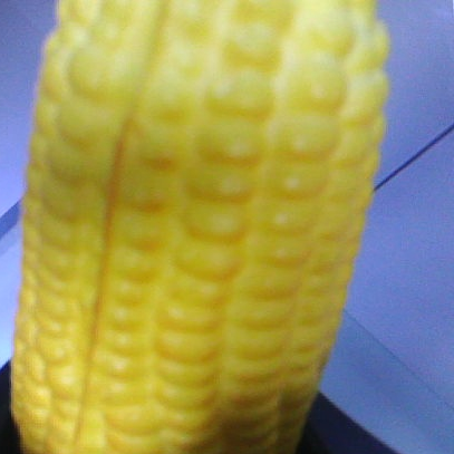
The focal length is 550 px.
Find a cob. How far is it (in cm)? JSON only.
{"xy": [209, 131], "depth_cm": 6.3}
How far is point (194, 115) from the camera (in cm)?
6.2
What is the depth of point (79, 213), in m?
0.07
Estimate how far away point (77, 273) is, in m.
0.07
